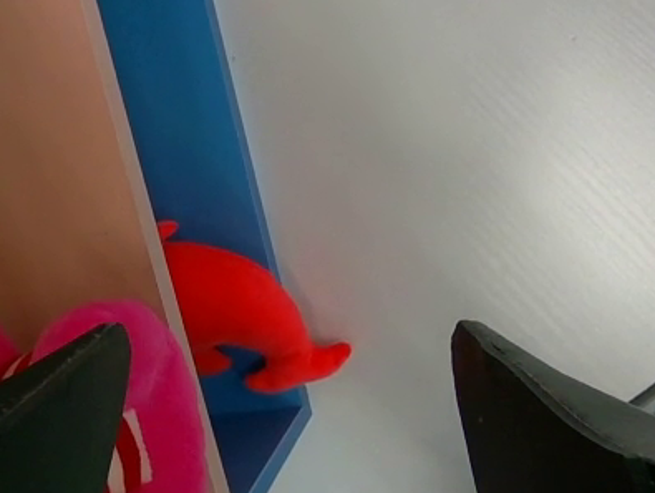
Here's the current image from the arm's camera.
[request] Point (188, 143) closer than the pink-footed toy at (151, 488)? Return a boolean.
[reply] False
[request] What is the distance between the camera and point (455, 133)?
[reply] 36.3 centimetres.
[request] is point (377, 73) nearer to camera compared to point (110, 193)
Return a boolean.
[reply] False
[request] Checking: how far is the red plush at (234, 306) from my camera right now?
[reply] 35.1 centimetres.
